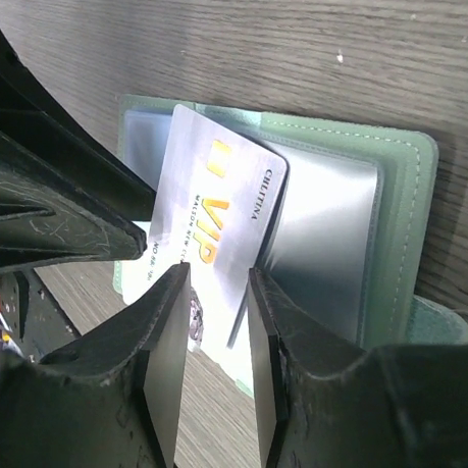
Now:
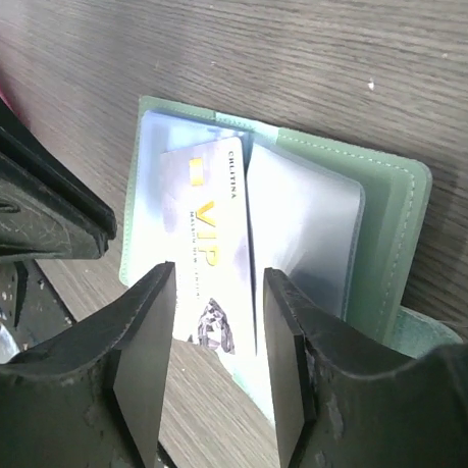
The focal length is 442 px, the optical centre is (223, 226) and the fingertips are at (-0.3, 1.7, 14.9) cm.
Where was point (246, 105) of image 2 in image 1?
[217, 93]
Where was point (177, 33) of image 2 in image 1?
[146, 24]
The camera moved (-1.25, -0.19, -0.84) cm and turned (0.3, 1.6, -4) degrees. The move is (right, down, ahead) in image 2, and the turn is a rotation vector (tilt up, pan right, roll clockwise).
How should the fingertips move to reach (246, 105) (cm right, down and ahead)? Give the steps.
Match in image 1: (217, 93)
Lens distortion: small
With the camera's turn undone = (217, 93) rotated by (-0.3, -1.6, 4) degrees = (214, 95)
Disparity in x = 214 − 246 = -32 px
Pixels from centre = 214 − 223 = -9 px
Depth = (focal length × move right − pixels from centre × move ahead) ÷ disparity = (442 × (-1.25) − (-9) × (-0.84)) ÷ (-32) = (-552.5 − 7.56) ÷ (-32) = -560.06 ÷ (-32) = 17.5 cm
Right of the camera = (x − centre x) × depth ÷ focal length = (246 − 223) × 17.5 ÷ 442 = 0.9 cm
Down from the camera = (y − centre y) × depth ÷ focal length = (105 − 226) × 17.5 ÷ 442 = -4.8 cm
Offset = (right, down, depth) − fingertips = (0.9, -4.8, 17.5) − (-0.3, 1.7, 14.9) = (1.2, -6.5, 2.6) cm
If I closed now, would that point be between the fingertips? no
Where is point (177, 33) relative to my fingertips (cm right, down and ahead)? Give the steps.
Match in image 1: (146, 24)
Lens distortion: small
With the camera's turn undone = (146, 24) rotated by (-0.3, -1.6, 4) degrees = (148, 21)
Disparity in x = 148 − 177 = -29 px
Pixels from centre = 148 − 223 = -75 px
Depth = (focal length × move right − pixels from centre × move ahead) ÷ disparity = (442 × (-1.25) − (-75) × (-0.84)) ÷ (-29) = (-552.5 − 63) ÷ (-29) = -615.5 ÷ (-29) = 21.2 cm
Right of the camera = (x − centre x) × depth ÷ focal length = (177 − 223) × 21.2 ÷ 442 = -2.2 cm
Down from the camera = (y − centre y) × depth ÷ focal length = (33 − 226) × 21.2 ÷ 442 = -9.3 cm
Offset = (right, down, depth) − fingertips = (-2.2, -9.3, 21.2) − (-0.3, 1.7, 14.9) = (-1.9, -11.0, 6.3) cm
If I closed now, would that point be between the fingertips? no
